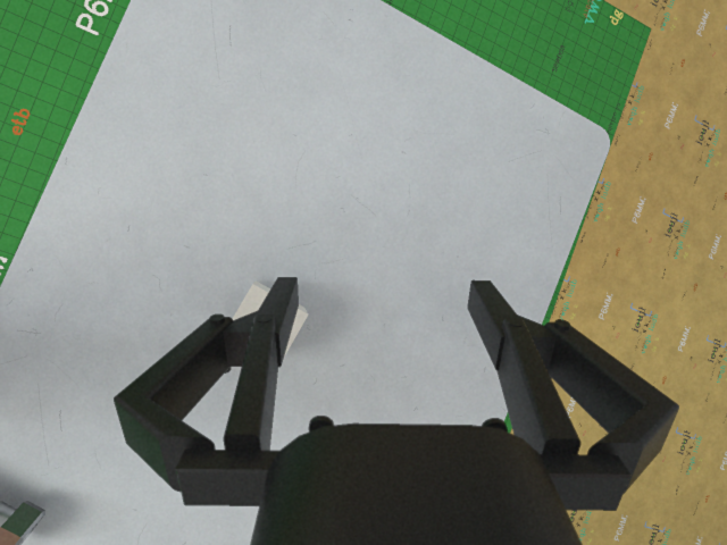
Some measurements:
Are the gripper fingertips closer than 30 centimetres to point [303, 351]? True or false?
true

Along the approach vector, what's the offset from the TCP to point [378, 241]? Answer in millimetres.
In the gripper's forward direction, the gap from the tips to point [378, 241] measures 116 millimetres.

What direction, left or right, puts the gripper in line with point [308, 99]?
Relative to the end effector, point [308, 99] falls on the left.

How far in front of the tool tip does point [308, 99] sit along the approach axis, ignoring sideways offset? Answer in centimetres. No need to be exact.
Counting only the direction the gripper points, point [308, 99] is ahead of the jaw tips by 14 centimetres.

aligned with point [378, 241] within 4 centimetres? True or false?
true

